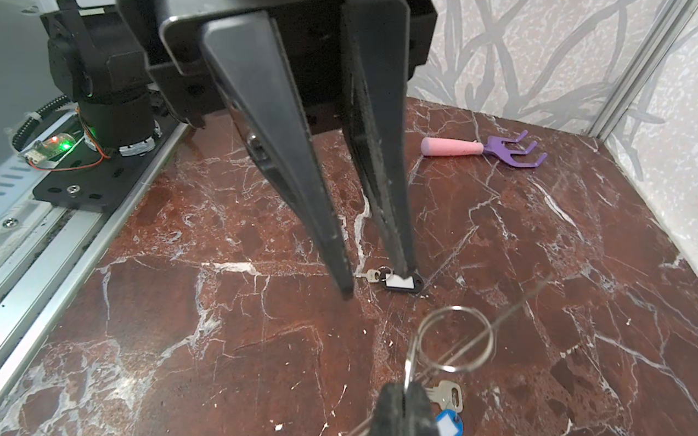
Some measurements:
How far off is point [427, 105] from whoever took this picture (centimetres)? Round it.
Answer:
Approx. 65 cm
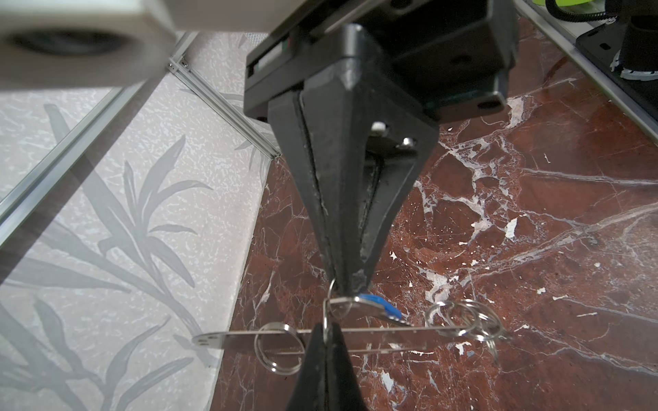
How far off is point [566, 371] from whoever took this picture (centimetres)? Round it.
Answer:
Approx. 22 cm
